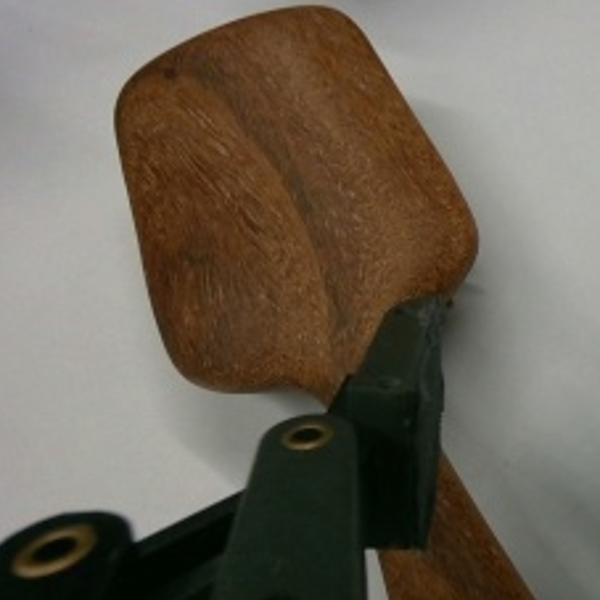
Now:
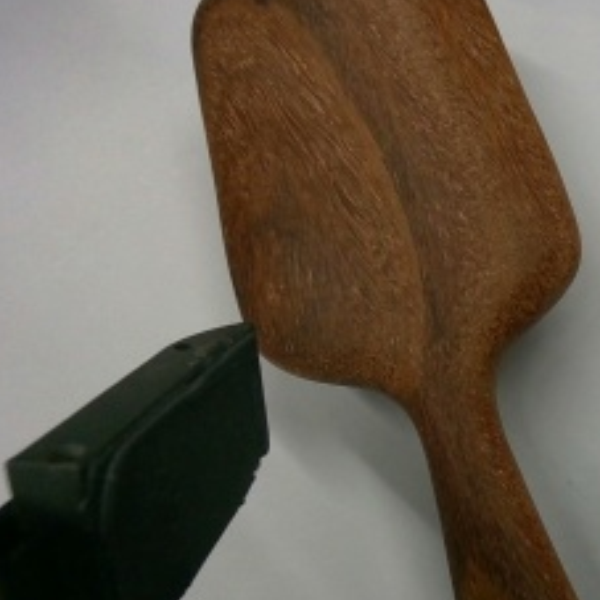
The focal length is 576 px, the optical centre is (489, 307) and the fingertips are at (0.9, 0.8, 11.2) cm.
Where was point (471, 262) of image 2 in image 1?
[368, 255]
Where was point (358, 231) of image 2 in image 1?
[262, 245]
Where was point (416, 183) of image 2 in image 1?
[312, 197]
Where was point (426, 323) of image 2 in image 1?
[330, 315]
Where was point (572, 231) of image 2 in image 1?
[465, 218]
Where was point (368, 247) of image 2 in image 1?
[272, 257]
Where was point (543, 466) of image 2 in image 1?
[478, 450]
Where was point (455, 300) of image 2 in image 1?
[356, 289]
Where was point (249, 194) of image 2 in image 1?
[165, 234]
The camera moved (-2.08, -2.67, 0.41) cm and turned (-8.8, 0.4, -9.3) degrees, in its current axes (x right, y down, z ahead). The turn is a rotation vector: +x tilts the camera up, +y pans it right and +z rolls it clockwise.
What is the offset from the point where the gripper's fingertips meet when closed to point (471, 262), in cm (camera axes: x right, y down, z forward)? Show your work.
Match in image 1: (368, 255)
Lens distortion: small
Corrected for the turn = (368, 255) rotated by (8.8, -0.4, 9.3) degrees = (378, 144)
Parallax in y = 144 − 262 = -118 px
Pixels from centre = 144 − 307 = -163 px
Depth = (focal length × move down − pixels from centre × move ahead) ÷ parallax = (576 × (-2.67) − (-163) × 0.41) ÷ (-118) = (-1537.92 − (-66.83)) ÷ (-118) = -1471.09 ÷ (-118) = 12.5 cm
Right of the camera = (x − centre x) × depth ÷ focal length = (471 − 489) × 12.5 ÷ 576 = -0.4 cm
Down from the camera = (y − centre y) × depth ÷ focal length = (262 − 307) × 12.5 ÷ 576 = -1.0 cm
Offset = (right, down, depth) − fingertips = (-0.4, -1.0, 12.5) − (0.9, 0.8, 11.2) = (-1.3, -1.8, 1.3) cm
If I closed now, would that point be between the fingertips? no
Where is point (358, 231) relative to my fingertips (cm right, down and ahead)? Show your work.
Match in image 1: (262, 245)
Lens distortion: small
Corrected for the turn = (262, 245) rotated by (8.8, -0.4, 9.3) degrees = (270, 115)
Parallax in y = 115 − 231 = -116 px
Pixels from centre = 115 − 307 = -192 px
Depth = (focal length × move down − pixels from centre × move ahead) ÷ parallax = (576 × (-2.67) − (-192) × 0.41) ÷ (-116) = (-1537.92 − (-78.72)) ÷ (-116) = -1459.2 ÷ (-116) = 12.6 cm
Right of the camera = (x − centre x) × depth ÷ focal length = (358 − 489) × 12.6 ÷ 576 = -2.9 cm
Down from the camera = (y − centre y) × depth ÷ focal length = (231 − 307) × 12.6 ÷ 576 = -1.7 cm
Offset = (right, down, depth) − fingertips = (-2.9, -1.7, 12.6) − (0.9, 0.8, 11.2) = (-3.8, -2.5, 1.4) cm
If I closed now, would that point be between the fingertips? no
